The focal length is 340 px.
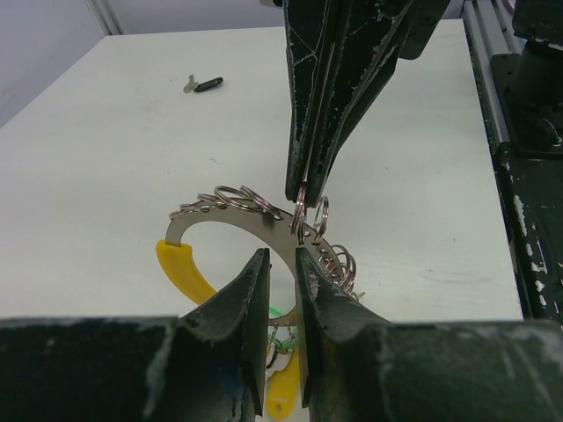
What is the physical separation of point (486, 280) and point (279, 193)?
20.7 cm

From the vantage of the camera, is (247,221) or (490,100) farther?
(490,100)

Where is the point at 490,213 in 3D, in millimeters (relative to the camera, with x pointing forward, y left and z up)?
(317, -190, -3)

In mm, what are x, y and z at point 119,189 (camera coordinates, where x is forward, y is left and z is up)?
(407, 200, 25)

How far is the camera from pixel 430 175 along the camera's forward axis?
0.356m

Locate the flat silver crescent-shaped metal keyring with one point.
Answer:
(180,232)

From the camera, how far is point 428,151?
14.89 inches

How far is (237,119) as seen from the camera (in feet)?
1.527

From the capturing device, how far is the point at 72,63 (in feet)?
2.177

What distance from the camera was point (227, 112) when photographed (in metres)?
0.479

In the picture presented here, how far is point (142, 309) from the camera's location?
0.990 ft

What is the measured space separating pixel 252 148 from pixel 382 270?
0.219 m

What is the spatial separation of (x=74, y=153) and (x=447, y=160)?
47.4 cm

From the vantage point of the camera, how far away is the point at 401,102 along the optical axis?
0.441 metres

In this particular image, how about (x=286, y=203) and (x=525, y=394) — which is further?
(x=286, y=203)

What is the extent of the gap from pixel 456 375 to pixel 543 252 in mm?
321

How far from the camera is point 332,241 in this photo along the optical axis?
0.321m

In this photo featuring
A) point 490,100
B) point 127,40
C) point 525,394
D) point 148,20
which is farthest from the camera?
point 148,20
